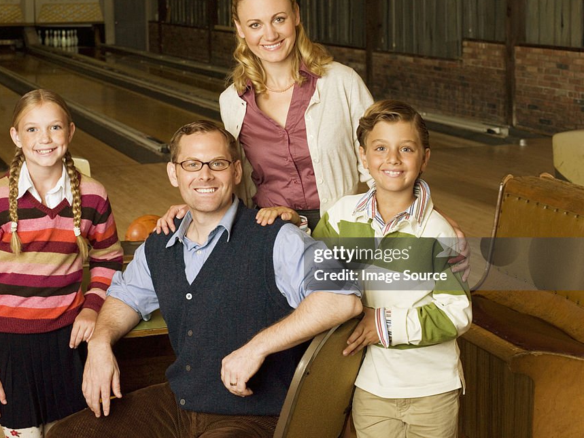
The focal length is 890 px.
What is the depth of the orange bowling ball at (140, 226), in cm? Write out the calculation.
Edge pixels: (152, 214), (130, 241)
True size ~ 12.6 cm
Size in the image = sqrt((152 - 130)**2 + (241 - 214)**2) = 35 px
Depth = focal length * true size / size in the image = 890 * 12.6 / 35 = 320.4 cm
